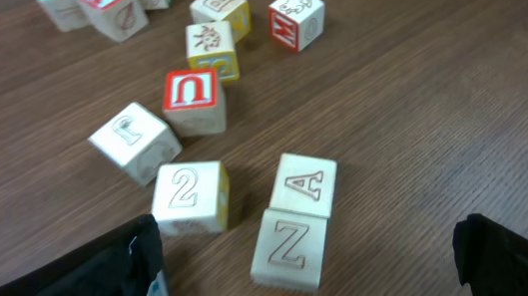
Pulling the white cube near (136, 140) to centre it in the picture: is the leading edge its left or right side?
right
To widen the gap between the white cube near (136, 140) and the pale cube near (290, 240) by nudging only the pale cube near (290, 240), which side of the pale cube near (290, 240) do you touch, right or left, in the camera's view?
left
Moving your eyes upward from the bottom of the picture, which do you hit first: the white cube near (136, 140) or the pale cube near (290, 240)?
the pale cube
